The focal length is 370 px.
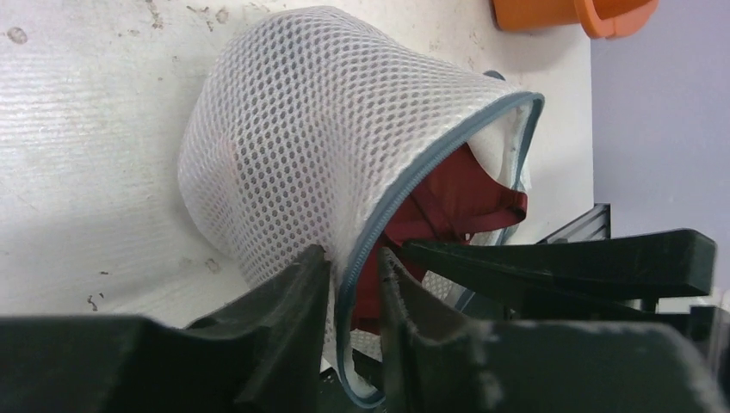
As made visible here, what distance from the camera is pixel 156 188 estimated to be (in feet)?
0.68

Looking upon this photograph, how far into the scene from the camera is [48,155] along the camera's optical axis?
175 mm

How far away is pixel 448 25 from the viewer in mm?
368

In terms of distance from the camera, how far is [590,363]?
3.1cm

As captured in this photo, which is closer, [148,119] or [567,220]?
[148,119]

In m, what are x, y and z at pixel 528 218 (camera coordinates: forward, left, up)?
(0.507, -0.227, -0.010)

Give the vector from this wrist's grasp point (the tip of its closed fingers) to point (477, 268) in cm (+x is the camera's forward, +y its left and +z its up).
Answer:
(2.4, -5.8, -1.0)

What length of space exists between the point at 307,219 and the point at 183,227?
11.2 centimetres

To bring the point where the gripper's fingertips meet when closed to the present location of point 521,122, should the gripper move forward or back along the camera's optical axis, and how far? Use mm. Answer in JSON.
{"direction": "forward", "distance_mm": 48}

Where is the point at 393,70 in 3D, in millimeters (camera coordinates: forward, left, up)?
(135, -11, 51)

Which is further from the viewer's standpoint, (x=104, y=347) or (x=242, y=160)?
(x=242, y=160)

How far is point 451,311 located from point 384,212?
0.136ft

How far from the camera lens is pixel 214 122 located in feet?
0.53

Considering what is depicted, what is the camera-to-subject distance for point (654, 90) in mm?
608

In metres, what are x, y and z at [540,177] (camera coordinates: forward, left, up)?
(0.523, -0.250, 0.047)

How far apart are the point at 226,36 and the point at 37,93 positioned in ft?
0.34

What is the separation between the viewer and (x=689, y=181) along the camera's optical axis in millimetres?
605

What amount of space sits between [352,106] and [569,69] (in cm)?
57.4

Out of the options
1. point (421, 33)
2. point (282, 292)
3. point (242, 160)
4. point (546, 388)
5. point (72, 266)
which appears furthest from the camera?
point (421, 33)

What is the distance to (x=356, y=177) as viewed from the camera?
12.5 centimetres

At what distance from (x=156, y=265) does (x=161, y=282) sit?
0.01 meters

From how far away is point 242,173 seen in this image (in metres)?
0.15

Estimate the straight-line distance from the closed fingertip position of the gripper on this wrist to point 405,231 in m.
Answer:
0.07

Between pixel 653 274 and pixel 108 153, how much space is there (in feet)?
0.81

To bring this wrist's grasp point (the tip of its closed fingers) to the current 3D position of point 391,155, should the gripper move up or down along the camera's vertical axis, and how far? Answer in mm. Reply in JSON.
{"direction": "up", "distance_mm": 35}

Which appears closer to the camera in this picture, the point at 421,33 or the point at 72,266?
the point at 72,266

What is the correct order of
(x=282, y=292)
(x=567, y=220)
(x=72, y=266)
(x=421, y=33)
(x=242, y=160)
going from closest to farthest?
1. (x=282, y=292)
2. (x=242, y=160)
3. (x=72, y=266)
4. (x=421, y=33)
5. (x=567, y=220)
